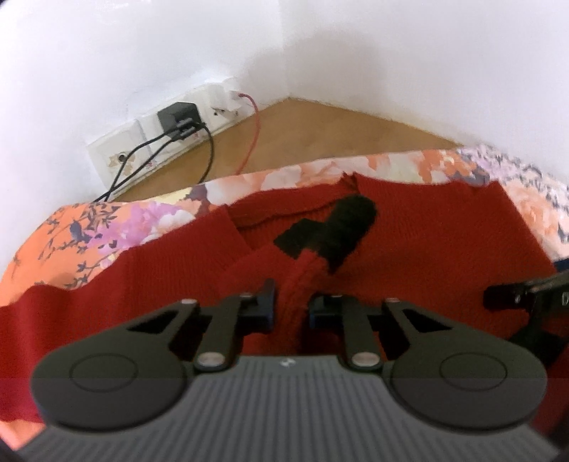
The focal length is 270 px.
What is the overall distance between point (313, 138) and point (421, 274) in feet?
0.951

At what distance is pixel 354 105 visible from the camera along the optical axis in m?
0.469

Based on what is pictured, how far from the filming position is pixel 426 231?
8.32 inches

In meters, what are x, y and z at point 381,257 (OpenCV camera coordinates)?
(0.076, 0.029, 0.200)

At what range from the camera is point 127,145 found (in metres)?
0.329

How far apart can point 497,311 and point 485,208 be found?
0.112 metres

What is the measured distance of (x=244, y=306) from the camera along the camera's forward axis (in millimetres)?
97

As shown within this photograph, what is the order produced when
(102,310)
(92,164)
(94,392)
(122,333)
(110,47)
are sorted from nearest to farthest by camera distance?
(94,392) < (122,333) < (102,310) < (110,47) < (92,164)

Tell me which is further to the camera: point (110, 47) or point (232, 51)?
point (232, 51)

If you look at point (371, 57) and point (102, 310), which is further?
point (371, 57)

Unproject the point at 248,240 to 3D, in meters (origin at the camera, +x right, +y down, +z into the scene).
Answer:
(-0.034, 0.017, 0.239)

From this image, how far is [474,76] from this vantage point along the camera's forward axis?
275 millimetres

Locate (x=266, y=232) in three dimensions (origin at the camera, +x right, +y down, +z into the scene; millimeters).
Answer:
(-18, 11, 244)

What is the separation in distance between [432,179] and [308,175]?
153 mm

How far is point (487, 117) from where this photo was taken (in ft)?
0.982

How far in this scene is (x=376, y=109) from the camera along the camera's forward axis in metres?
0.443

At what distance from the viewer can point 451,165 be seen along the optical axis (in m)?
0.298

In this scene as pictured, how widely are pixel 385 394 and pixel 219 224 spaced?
8.52 inches

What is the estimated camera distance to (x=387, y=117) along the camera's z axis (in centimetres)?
43.7

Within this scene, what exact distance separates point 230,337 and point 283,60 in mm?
564

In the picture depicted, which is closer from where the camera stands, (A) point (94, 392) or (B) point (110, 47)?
(A) point (94, 392)

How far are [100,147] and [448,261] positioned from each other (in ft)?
1.422

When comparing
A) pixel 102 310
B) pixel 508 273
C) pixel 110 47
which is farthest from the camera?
pixel 110 47
